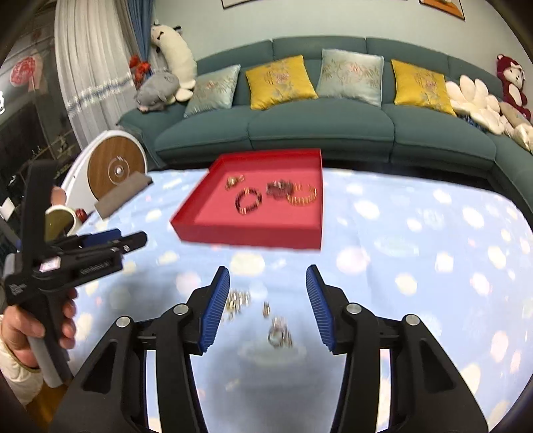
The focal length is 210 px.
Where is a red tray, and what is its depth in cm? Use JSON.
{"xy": [247, 238], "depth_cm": 28.9}
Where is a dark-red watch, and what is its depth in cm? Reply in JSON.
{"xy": [278, 190], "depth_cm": 38.6}
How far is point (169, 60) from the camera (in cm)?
133.2
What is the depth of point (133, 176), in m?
0.596
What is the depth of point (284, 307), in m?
0.225
